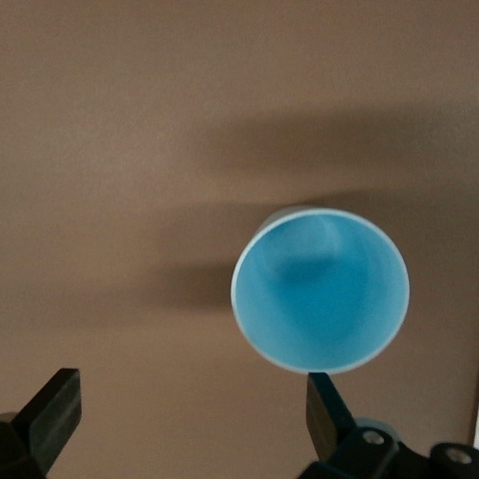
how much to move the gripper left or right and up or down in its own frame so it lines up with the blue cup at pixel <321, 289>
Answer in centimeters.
right: 7.5 cm; up: 2.6 cm
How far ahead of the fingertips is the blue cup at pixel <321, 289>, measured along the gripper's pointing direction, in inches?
3.2 in
